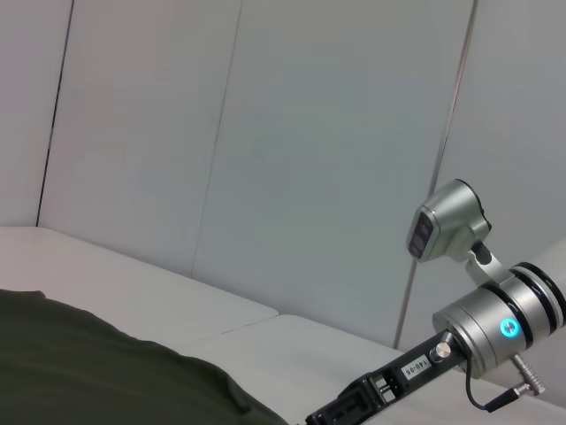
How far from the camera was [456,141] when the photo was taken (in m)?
0.77

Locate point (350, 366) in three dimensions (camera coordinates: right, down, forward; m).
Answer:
(0.094, 0.191, 0.688)

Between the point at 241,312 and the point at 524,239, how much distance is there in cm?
41.4

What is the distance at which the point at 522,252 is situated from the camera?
736 millimetres

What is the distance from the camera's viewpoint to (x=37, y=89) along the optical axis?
1.07 meters

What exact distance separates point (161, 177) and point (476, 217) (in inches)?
25.99

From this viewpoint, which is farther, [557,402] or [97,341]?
[557,402]

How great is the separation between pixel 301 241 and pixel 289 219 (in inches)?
1.64

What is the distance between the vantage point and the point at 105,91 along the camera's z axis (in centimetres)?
106.0

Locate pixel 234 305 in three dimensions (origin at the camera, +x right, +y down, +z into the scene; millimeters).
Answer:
(-67, 141, 856)

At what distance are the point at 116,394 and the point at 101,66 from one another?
0.76 meters

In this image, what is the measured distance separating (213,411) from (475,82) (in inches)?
22.19

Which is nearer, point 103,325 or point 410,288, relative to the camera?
point 103,325

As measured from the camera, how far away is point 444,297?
0.78 metres

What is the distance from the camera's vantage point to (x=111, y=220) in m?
1.06

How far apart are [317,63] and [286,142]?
135 millimetres

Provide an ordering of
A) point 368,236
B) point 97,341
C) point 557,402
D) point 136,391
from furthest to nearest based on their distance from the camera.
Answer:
point 368,236 > point 557,402 > point 97,341 > point 136,391

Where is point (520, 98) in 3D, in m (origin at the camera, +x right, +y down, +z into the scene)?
(0.329, -0.159, 0.735)

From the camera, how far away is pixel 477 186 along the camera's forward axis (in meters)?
0.76

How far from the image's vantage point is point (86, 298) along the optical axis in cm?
73.8

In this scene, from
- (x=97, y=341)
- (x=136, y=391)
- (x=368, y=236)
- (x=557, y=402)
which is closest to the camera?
(x=136, y=391)

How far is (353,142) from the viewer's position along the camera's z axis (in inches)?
32.99

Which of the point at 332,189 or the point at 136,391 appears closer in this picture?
the point at 136,391
